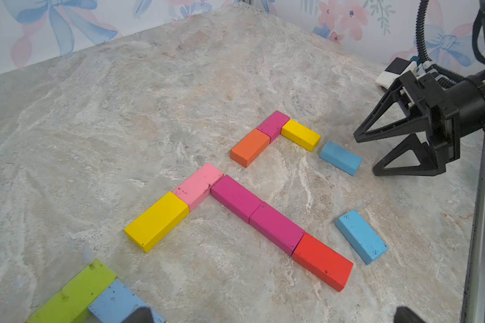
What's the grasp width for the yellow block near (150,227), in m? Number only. 0.03
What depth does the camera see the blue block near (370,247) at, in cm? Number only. 29
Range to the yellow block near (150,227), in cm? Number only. 26
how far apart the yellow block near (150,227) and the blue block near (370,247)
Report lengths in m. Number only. 0.24
